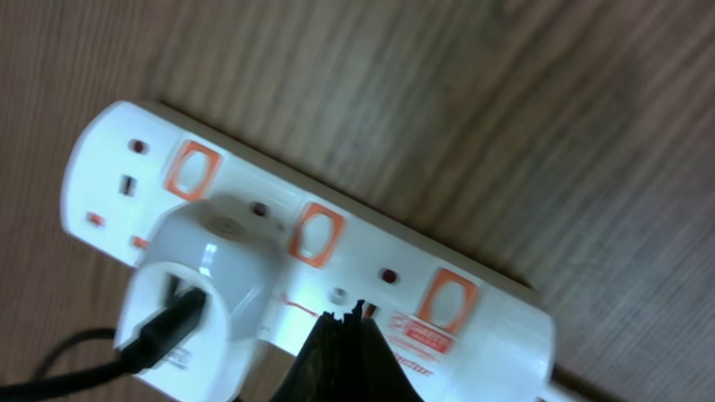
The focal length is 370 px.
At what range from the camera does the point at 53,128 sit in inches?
6.92

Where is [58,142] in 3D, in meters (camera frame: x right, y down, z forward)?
(-0.147, -0.029, 0.177)

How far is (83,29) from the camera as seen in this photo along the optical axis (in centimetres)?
16.0

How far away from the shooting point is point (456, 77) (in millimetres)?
137

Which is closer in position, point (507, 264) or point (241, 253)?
point (241, 253)

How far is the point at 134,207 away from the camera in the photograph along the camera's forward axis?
14.5cm

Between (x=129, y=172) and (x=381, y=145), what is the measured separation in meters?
0.100

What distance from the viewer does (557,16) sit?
128mm

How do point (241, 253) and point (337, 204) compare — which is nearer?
point (241, 253)

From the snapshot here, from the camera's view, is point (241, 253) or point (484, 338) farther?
point (484, 338)

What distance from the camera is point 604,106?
13.2cm

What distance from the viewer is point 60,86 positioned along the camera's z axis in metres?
0.169

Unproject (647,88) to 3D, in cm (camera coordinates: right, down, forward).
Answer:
(10.2, -4.0, 12.9)

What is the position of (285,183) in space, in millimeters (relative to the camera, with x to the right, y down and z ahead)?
(-27, -7, 139)

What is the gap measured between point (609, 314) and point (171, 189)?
184 mm

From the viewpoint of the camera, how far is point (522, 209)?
0.477 feet

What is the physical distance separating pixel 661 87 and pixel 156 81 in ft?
0.649

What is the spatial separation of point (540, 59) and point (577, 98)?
2.0 centimetres

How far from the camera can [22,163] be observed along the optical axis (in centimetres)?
18.5

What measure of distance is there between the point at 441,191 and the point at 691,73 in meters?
0.093

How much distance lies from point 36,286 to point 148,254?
0.149 m
